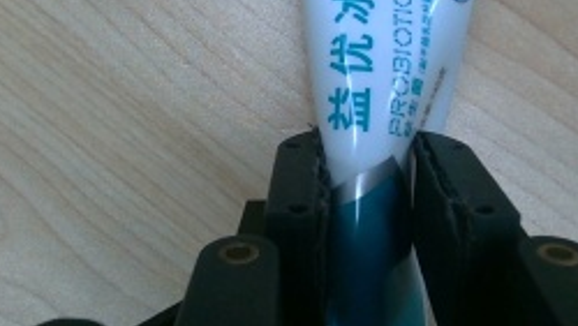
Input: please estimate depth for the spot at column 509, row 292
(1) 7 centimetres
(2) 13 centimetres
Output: 1
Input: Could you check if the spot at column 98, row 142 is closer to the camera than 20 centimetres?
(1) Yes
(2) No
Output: 1
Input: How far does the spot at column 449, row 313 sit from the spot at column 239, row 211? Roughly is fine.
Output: 6 centimetres
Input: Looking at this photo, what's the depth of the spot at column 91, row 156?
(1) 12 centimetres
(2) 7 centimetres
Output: 1
